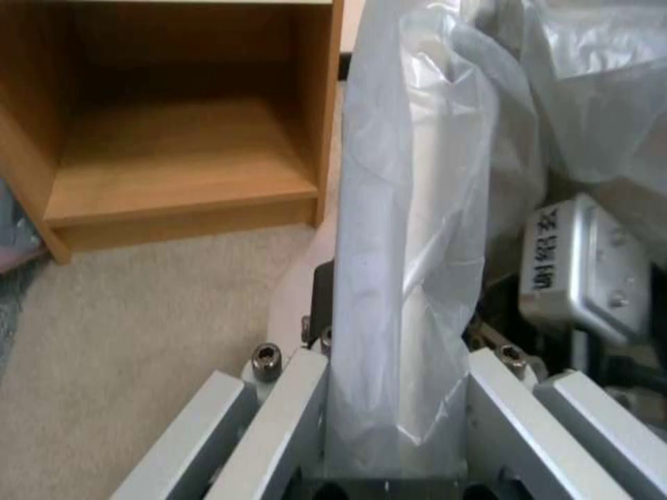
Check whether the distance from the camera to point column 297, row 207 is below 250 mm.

Nope.

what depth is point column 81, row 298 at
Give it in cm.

Approx. 46.4 cm.

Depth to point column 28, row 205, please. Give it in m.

Approx. 0.417 m.

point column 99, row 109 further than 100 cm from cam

Nope.

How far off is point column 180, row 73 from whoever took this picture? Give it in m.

Approx. 0.631 m.

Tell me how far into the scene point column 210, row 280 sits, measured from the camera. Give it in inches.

Approx. 19.9 in.

